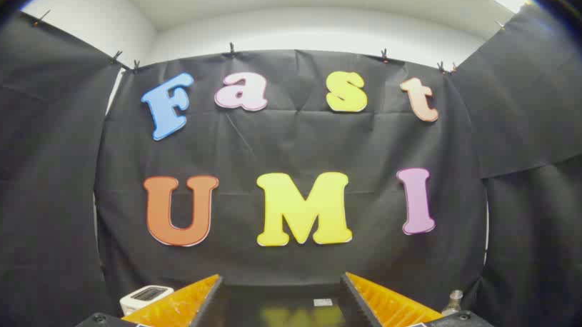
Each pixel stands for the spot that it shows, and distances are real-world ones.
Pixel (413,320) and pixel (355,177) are 0.84m apart.
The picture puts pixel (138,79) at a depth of 0.98m.
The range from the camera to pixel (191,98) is 0.96m.
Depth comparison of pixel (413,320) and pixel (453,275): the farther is pixel (453,275).
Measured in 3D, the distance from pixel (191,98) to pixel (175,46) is 0.65m.
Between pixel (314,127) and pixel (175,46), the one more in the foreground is pixel (314,127).
